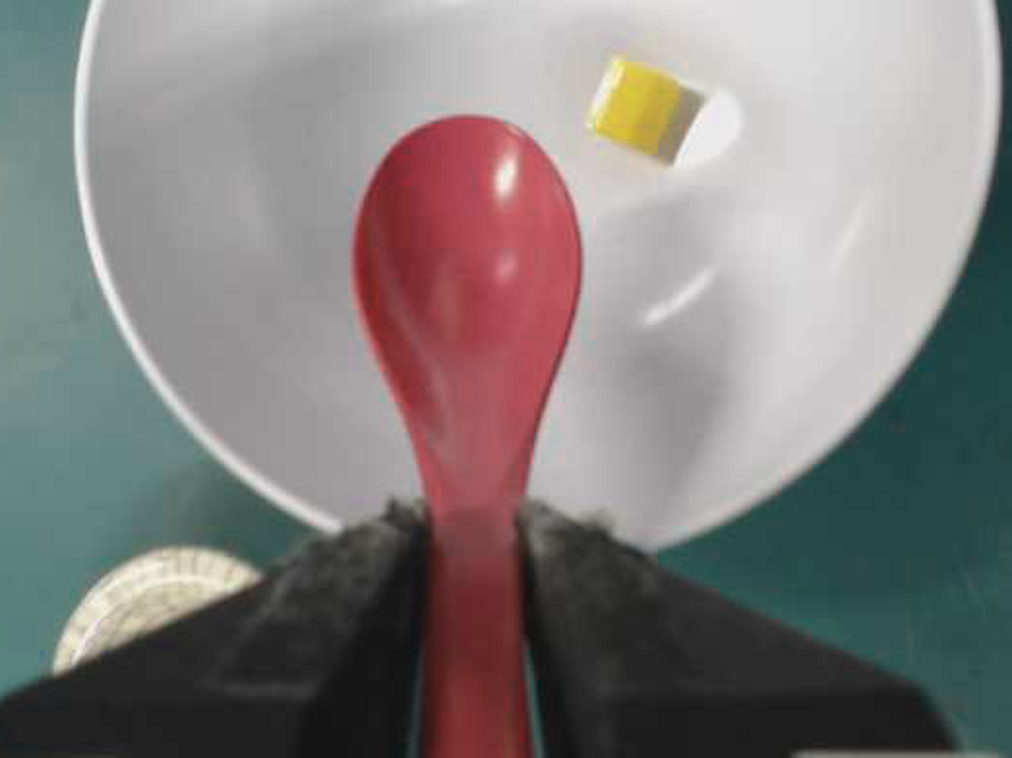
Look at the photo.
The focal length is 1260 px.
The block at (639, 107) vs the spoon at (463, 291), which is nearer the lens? It looks like the spoon is nearer.
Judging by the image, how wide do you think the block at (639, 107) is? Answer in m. Around 0.016 m across.
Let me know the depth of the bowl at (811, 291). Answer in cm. Its depth is about 24.0 cm.
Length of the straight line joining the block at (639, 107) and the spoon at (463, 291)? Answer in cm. Just about 9.7 cm.
